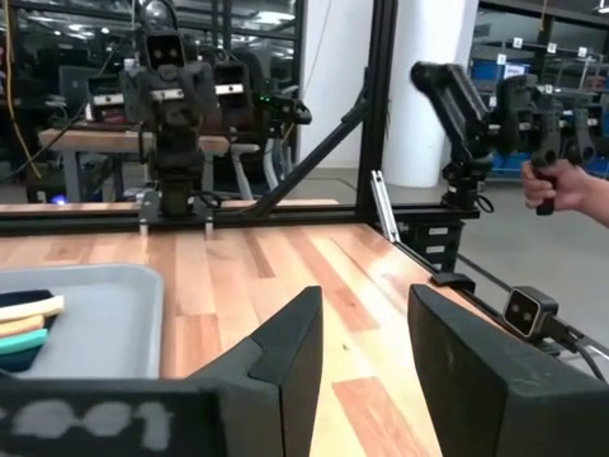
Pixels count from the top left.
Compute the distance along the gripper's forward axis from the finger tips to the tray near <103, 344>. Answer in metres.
0.239 m

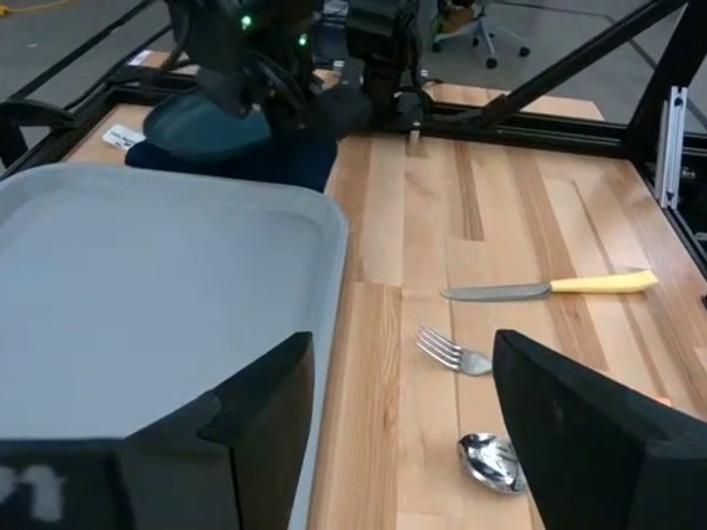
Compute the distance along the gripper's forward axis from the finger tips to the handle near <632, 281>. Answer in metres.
0.341 m

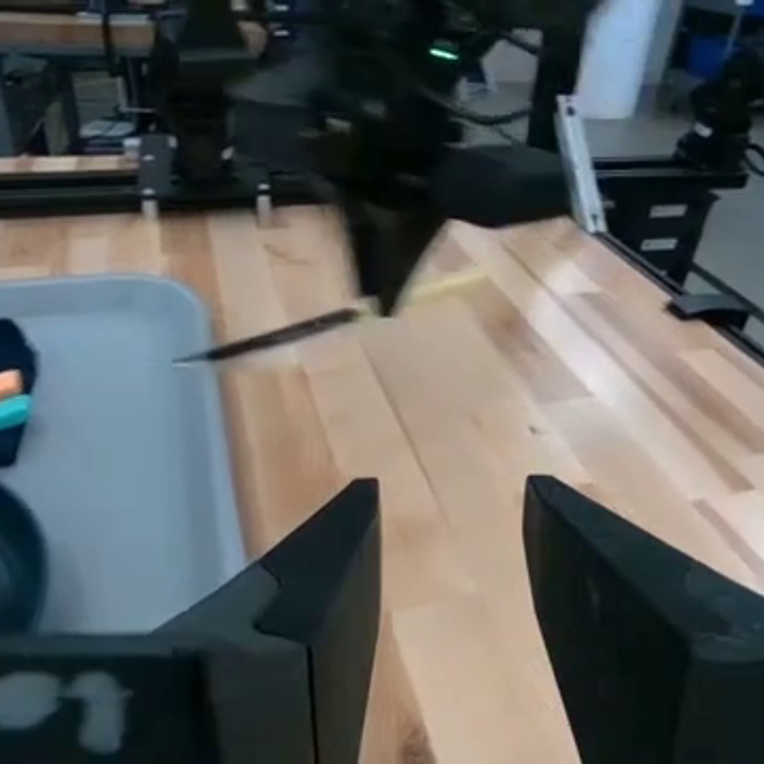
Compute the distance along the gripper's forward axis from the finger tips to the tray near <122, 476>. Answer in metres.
0.222 m

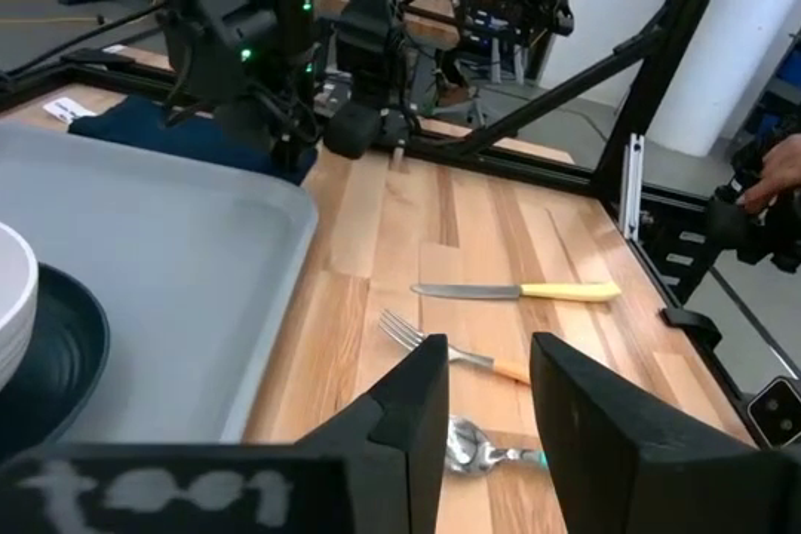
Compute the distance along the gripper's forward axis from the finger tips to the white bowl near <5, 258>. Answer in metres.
0.133 m

